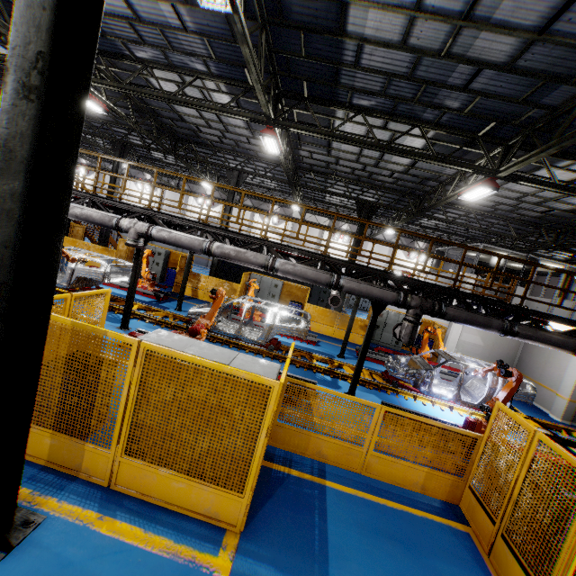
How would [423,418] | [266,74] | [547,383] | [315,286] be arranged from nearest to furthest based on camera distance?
1. [423,418]
2. [266,74]
3. [547,383]
4. [315,286]

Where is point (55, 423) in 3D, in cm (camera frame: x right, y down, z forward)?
(-338, 197, 419)

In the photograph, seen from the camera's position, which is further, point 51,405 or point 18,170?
point 51,405

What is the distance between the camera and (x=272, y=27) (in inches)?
280

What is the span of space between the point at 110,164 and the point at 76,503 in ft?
130

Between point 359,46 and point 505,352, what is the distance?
53.5ft

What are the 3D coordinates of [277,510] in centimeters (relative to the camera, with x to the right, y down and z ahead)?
(-16, 349, 451)

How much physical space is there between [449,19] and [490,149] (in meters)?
5.83

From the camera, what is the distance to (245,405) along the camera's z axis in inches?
152

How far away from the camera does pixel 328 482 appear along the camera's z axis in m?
5.37

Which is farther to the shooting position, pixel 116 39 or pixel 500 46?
pixel 116 39

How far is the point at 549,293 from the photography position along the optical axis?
2500cm

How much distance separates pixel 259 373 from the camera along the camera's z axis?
4020mm

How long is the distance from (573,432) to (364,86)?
1449cm

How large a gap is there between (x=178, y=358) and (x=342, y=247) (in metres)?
29.7

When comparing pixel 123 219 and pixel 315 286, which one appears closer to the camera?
pixel 123 219

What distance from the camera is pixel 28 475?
4023mm

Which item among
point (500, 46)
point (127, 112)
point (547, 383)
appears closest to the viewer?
point (500, 46)

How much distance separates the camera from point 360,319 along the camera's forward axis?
16516mm

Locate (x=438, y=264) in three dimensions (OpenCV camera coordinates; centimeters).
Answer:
(1639, -259, 3131)

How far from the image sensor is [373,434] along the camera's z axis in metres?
5.73

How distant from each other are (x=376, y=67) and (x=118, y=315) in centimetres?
1171

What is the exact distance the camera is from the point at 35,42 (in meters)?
2.41
